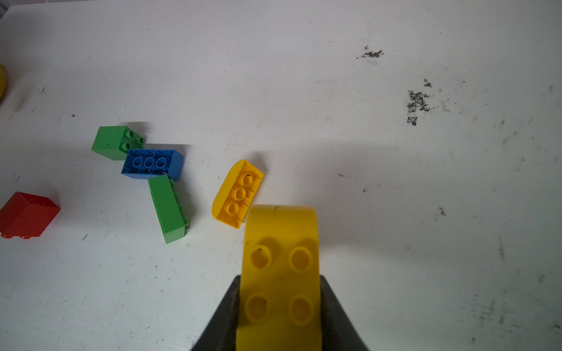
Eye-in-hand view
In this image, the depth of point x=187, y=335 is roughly 20 centimeters.
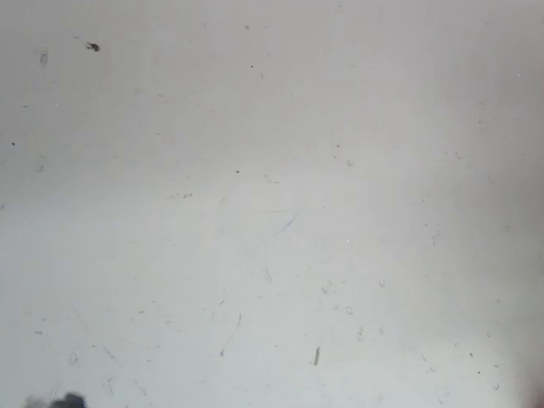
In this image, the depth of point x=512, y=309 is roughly 36 centimeters.
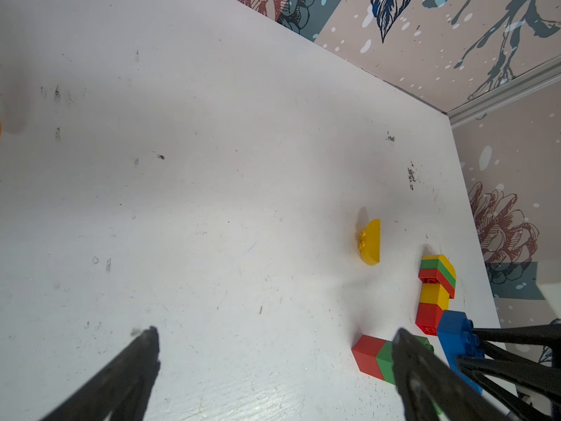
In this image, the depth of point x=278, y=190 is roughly 32 centimeters.
